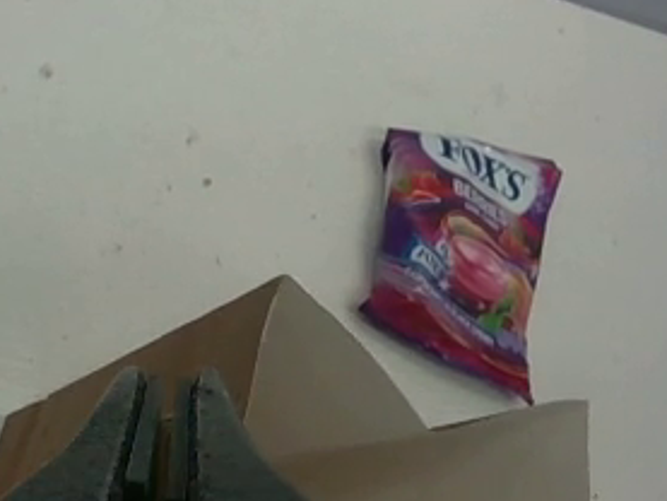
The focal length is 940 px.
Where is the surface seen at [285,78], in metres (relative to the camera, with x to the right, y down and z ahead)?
(-0.031, -0.107, 0.589)

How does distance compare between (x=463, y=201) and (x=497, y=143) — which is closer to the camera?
(x=463, y=201)

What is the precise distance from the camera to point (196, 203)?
20.84 inches

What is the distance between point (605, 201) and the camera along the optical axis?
0.714 metres

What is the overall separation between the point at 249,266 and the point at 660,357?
12.95 inches

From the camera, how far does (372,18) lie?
645 millimetres

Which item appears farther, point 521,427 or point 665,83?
point 665,83

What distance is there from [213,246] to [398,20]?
9.07 inches

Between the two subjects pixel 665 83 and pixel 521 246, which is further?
pixel 665 83

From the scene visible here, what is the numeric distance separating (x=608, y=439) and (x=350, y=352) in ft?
1.505

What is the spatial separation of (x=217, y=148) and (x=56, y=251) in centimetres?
12.1

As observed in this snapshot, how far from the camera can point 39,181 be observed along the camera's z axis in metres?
0.483

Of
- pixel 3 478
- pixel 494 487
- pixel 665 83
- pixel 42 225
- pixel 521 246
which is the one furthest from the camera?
pixel 665 83

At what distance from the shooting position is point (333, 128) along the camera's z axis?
598mm

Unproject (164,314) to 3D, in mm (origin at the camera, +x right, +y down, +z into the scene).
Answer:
(-91, 34, 499)

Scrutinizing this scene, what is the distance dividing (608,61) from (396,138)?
0.257m

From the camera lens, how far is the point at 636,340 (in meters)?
0.689

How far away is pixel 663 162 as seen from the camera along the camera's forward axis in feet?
2.502

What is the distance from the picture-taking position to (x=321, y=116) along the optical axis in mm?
596

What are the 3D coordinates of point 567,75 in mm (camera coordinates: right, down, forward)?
(172, -130, 732)

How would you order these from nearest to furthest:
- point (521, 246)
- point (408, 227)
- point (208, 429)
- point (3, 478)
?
point (208, 429), point (3, 478), point (408, 227), point (521, 246)

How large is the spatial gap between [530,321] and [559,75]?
0.201m

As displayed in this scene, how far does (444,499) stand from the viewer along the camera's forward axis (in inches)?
9.23
